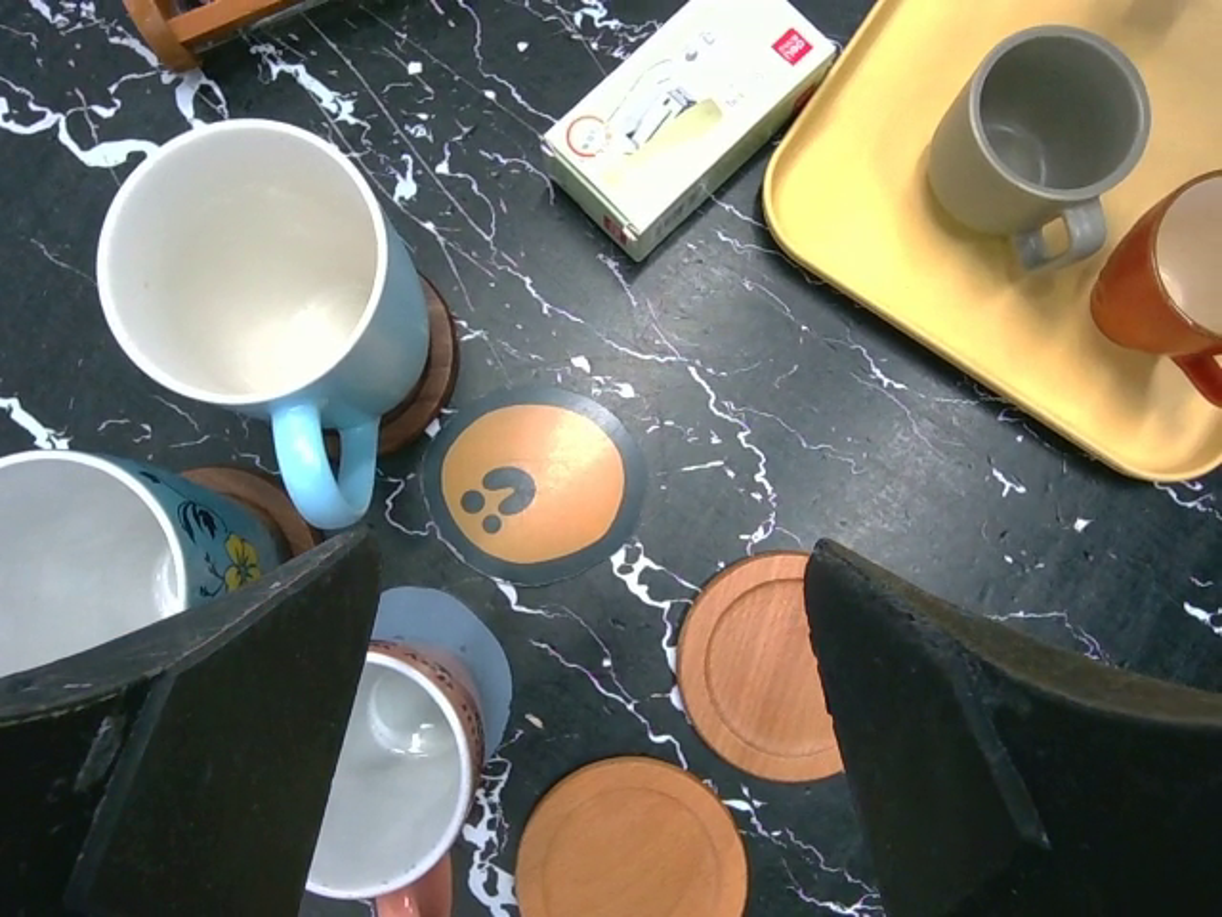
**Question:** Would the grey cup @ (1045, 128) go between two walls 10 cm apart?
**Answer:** yep

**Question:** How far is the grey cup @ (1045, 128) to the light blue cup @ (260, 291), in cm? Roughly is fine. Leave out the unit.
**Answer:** 32

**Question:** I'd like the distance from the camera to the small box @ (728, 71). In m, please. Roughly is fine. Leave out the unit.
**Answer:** 0.29

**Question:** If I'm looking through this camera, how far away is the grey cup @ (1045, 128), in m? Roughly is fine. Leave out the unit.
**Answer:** 0.30

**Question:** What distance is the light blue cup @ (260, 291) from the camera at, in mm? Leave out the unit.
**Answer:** 274

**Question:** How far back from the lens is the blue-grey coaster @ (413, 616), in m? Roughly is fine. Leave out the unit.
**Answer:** 0.30

